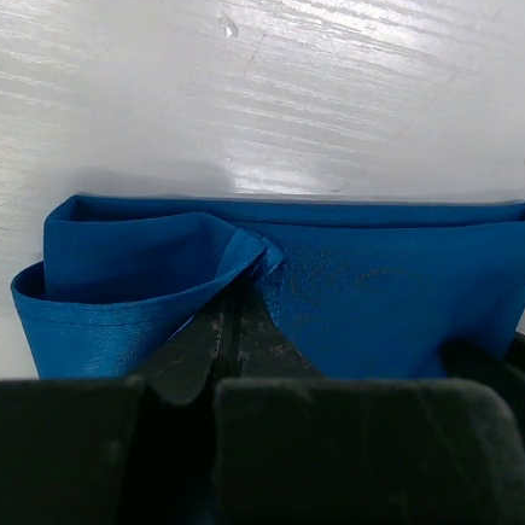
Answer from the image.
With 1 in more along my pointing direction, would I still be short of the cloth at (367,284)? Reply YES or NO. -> NO
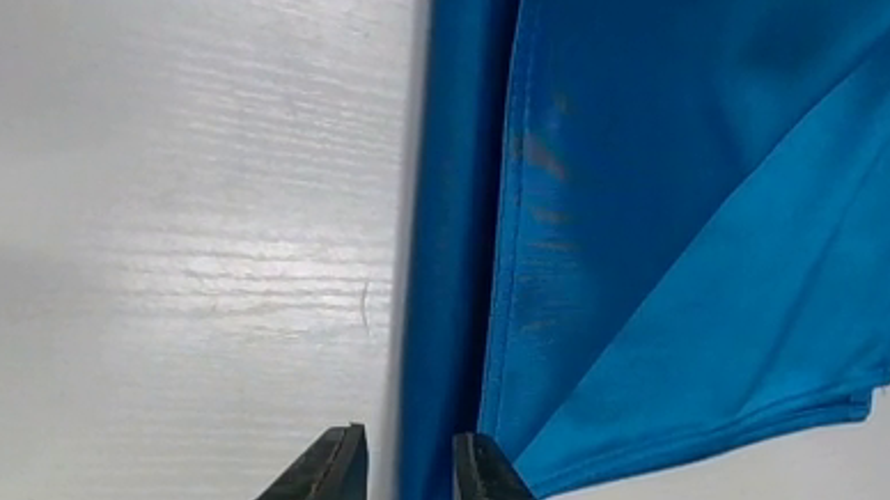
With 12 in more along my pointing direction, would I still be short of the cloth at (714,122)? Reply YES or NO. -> NO
